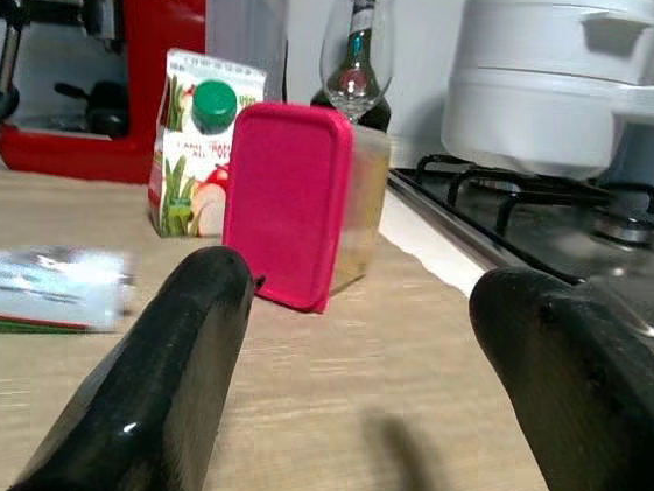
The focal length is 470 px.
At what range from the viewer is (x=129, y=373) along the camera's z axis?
6.0 cm

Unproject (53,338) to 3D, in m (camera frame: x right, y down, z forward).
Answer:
(-0.102, 0.035, 0.175)

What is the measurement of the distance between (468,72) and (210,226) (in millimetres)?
344

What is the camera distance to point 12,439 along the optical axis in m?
0.128

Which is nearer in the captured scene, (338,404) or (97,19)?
(338,404)

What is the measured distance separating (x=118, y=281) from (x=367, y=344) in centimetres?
10.8

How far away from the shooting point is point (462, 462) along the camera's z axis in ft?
0.457

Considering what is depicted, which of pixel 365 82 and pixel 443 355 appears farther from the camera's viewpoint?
pixel 365 82

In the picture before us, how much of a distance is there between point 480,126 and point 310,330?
14.16 inches

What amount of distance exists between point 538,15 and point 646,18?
0.090m

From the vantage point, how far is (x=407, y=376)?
178mm

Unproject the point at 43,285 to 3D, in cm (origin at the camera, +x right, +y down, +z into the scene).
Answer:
(-11.0, 1.5, 18.2)

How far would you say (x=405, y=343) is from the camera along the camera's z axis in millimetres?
203

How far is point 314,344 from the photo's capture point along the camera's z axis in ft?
0.635

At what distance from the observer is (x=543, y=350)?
2.99 inches

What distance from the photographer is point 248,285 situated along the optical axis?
10.2cm

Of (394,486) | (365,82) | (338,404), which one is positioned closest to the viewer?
(394,486)
